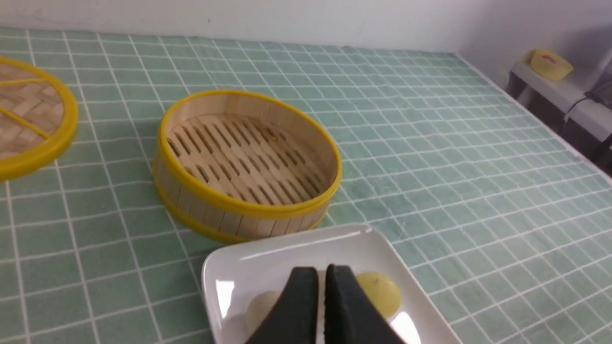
The image puts the surface at (178, 216) at a depth of 0.496 m.
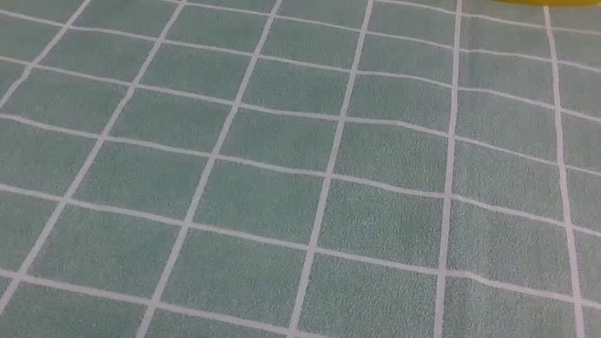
The image puts the surface at (323, 199) at a depth of 0.308 m.
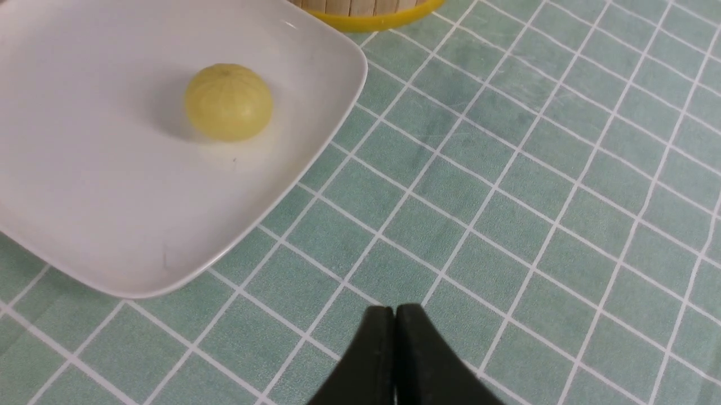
The image puts the surface at (359, 142) at a depth of 0.366 m.
